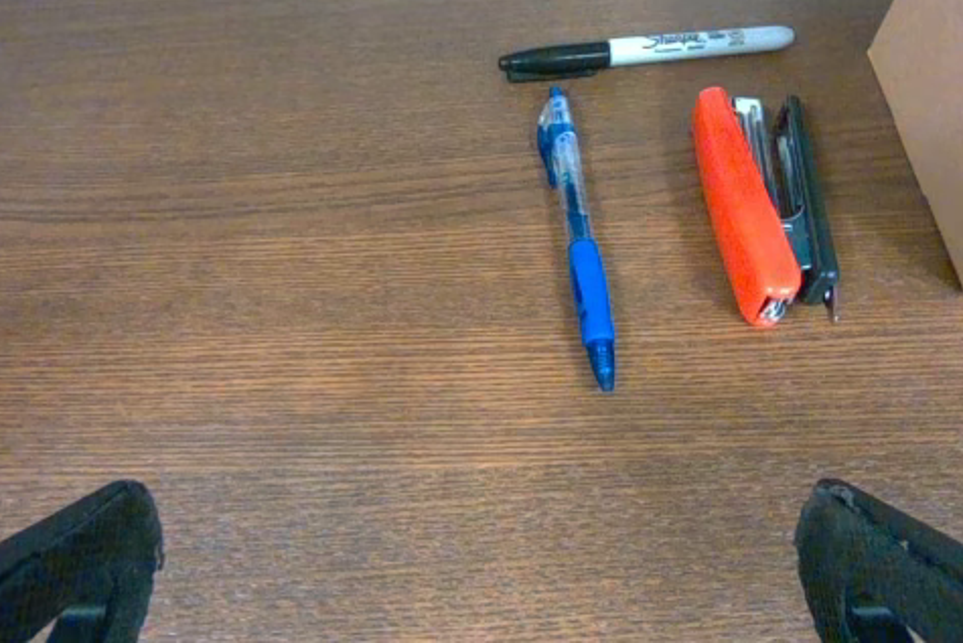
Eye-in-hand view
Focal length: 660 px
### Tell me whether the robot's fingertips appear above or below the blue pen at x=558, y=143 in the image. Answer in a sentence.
In the image, the robot's fingertips are below the blue pen at x=558, y=143.

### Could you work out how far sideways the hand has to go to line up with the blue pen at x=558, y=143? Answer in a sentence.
Seen from the wrist camera, the blue pen is offset from the fingertips by 3.0 cm to the right.

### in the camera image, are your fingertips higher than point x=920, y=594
Yes.

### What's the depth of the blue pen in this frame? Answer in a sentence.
The distance between the lens and the blue pen is 27.1 cm.

